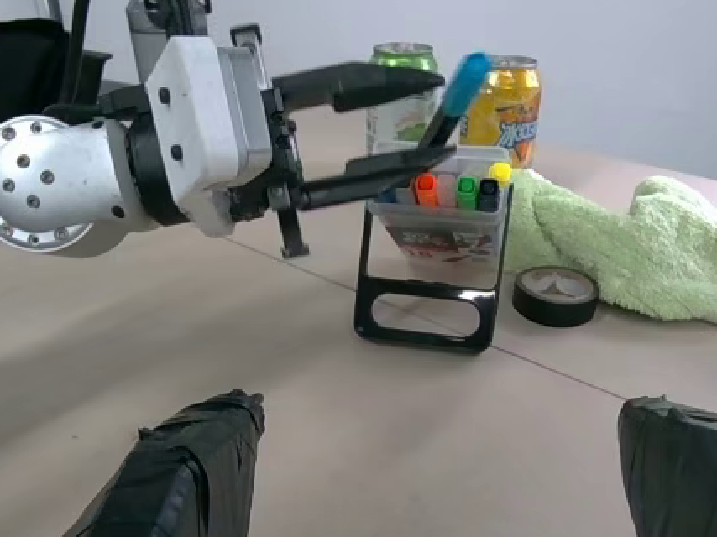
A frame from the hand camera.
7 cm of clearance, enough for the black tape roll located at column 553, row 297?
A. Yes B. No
A
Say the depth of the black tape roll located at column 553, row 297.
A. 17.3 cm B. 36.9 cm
B
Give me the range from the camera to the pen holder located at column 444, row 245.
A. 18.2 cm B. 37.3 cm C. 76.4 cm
B
